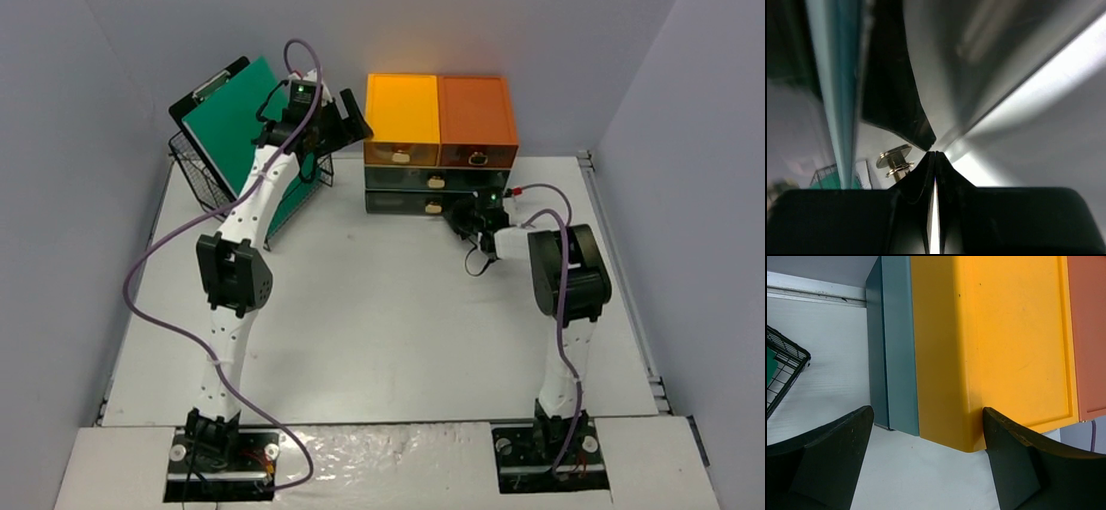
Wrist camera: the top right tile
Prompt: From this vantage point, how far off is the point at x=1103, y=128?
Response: 8.2 cm.

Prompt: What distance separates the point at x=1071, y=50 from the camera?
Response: 8.3 cm.

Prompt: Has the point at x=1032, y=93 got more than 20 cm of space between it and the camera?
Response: No.

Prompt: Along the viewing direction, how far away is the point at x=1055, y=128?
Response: 9.9 cm.

